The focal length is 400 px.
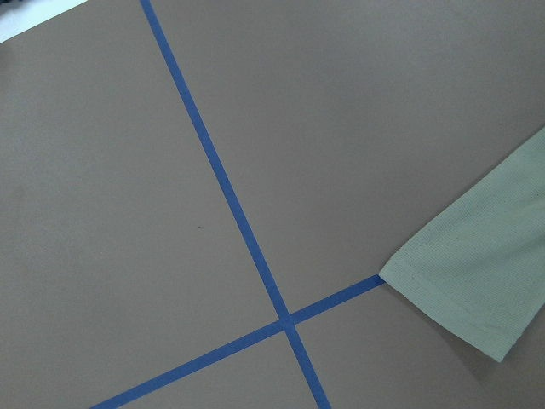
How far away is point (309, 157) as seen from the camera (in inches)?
14.85

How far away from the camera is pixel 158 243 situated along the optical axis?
1.227 feet

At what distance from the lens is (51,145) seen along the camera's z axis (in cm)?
40.3

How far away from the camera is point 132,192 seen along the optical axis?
1.265 ft

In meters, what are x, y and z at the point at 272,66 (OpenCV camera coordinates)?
(0.000, -0.141, 0.398)

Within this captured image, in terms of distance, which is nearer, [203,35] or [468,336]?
[468,336]

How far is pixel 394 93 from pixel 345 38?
0.248 ft

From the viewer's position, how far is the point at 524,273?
33.9 centimetres

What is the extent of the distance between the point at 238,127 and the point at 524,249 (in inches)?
11.04

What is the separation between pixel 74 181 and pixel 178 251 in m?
0.129

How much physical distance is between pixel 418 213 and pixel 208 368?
233mm

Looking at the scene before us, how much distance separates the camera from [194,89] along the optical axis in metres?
0.400

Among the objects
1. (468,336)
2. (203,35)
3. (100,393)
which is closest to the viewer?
(468,336)

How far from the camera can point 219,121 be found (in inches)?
15.42

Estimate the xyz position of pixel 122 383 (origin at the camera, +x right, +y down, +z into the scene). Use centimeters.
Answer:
(-13.4, 15.7, 35.3)

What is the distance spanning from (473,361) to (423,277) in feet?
0.260

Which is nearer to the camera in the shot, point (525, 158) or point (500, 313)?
point (500, 313)

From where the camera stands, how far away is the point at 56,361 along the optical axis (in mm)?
361

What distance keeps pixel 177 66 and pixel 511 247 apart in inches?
14.18

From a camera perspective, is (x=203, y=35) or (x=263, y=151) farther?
(x=203, y=35)

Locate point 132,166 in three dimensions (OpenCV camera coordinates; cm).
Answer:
(-13.8, -4.0, 39.1)

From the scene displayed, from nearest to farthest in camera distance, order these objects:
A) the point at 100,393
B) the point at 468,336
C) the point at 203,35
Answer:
the point at 468,336 < the point at 100,393 < the point at 203,35

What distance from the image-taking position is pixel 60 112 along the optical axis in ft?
1.341
